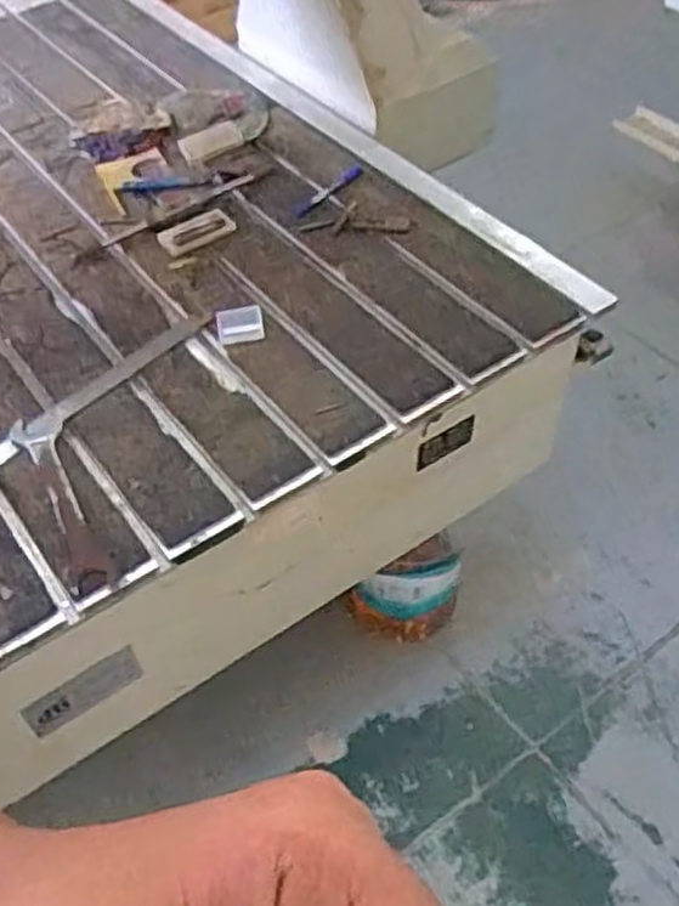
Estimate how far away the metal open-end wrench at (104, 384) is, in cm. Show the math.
Edges: (12, 458), (181, 321)
True size across the view: about 25.9 cm
Apparent size = sqrt((181 - 12)^2 + (458 - 321)^2) = 218 px
Focal length: about 890 px
Distance from the camera = focal length * true size / apparent size = 890 * 25.9 / 218 = 105.7 cm
